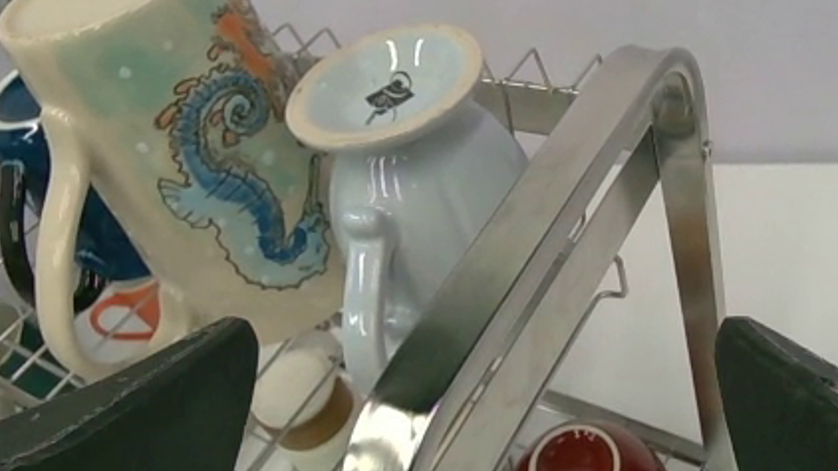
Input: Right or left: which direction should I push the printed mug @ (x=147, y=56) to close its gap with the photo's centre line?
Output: right
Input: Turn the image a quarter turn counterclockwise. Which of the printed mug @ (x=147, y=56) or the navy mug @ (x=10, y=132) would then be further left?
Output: the printed mug
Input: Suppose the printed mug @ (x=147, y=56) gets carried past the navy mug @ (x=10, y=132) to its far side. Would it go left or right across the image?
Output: left
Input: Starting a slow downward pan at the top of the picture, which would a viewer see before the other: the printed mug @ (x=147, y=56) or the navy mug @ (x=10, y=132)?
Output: the printed mug
